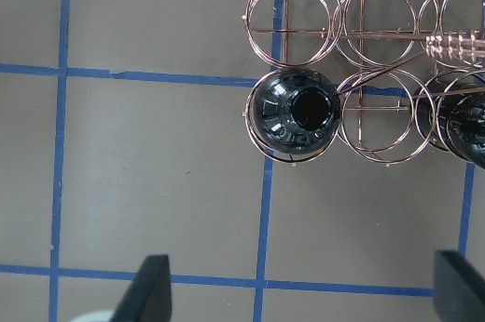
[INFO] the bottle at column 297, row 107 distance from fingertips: 4.1 inches
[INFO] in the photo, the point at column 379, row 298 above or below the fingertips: below
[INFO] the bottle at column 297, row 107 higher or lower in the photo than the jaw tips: higher
